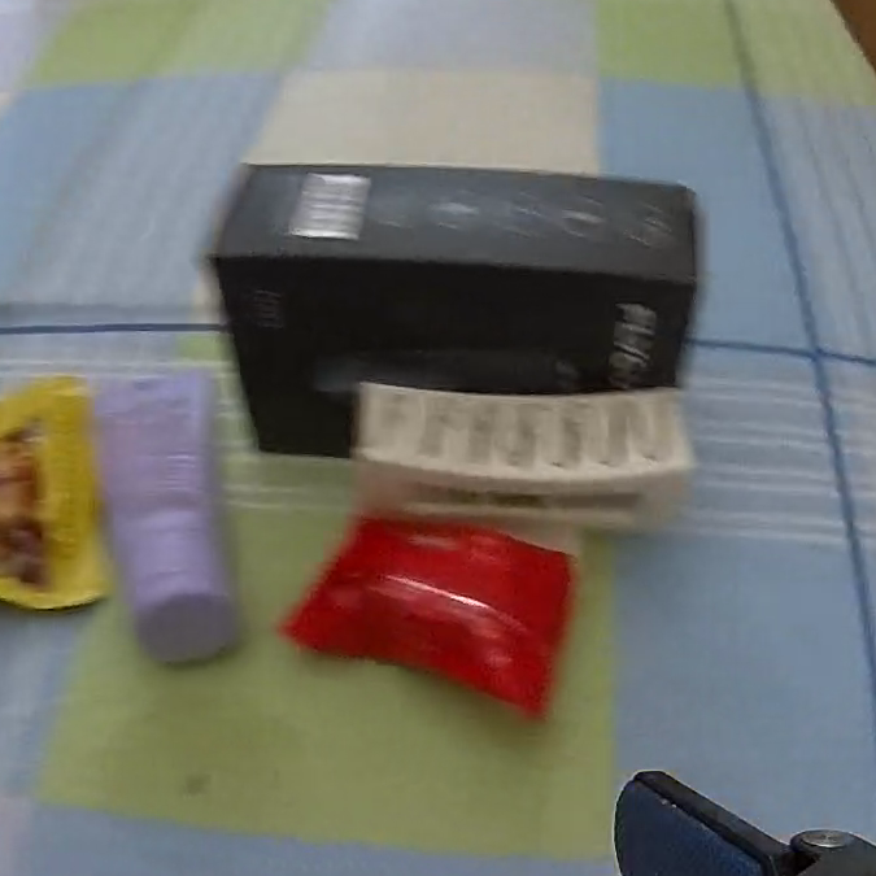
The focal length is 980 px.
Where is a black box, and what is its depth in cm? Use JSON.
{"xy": [453, 286], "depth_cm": 23.2}
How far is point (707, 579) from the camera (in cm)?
25.6
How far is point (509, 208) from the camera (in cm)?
23.5
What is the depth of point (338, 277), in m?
0.237
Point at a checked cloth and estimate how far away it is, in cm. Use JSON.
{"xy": [432, 36], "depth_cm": 42.7}
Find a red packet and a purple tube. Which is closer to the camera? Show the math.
Red packet: at (432, 609), depth ≈ 23.1 cm
Purple tube: at (165, 510), depth ≈ 26.0 cm
Comparison: 23.1 < 26.0
Answer: red packet
